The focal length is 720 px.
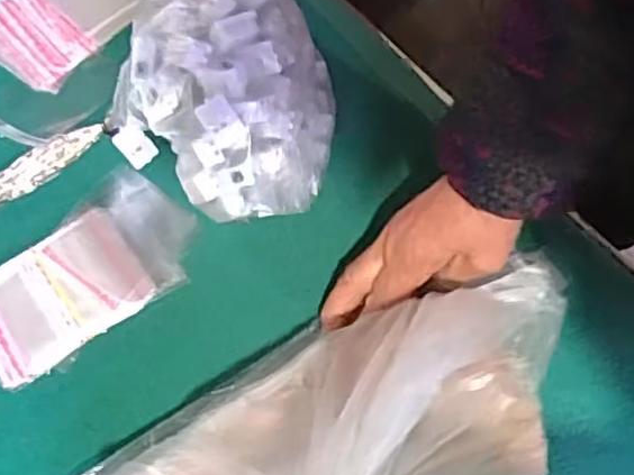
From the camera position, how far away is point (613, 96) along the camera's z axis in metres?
0.349

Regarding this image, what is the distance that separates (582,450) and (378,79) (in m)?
0.290

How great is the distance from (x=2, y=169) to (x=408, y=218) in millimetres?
279

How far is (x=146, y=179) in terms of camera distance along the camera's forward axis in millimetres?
495

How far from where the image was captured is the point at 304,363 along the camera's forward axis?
1.334ft

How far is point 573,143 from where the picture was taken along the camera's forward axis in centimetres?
36.9

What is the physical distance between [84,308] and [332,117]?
0.206m

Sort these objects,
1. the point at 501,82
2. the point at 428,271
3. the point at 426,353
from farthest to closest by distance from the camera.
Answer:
the point at 428,271, the point at 501,82, the point at 426,353

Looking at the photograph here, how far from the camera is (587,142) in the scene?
368mm

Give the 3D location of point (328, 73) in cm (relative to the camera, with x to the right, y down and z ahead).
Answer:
(0.8, -11.6, 50.5)

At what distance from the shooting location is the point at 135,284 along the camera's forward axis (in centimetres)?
47.0

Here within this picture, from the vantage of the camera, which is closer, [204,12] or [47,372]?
[204,12]

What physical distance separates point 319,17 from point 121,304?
24.9 centimetres

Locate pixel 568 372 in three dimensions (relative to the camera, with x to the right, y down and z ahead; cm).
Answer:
(16.8, 9.0, 48.3)

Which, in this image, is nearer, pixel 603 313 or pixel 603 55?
pixel 603 55

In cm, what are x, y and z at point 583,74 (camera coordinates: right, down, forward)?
(12.9, -7.9, 34.9)

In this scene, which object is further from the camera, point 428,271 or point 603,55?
point 428,271

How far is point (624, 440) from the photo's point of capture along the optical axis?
47.4cm

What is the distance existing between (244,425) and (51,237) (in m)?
0.189

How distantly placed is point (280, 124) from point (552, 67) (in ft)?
0.504

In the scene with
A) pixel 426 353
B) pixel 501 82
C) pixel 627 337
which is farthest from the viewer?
pixel 627 337

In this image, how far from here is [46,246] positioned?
0.465 metres

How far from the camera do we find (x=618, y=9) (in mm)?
325
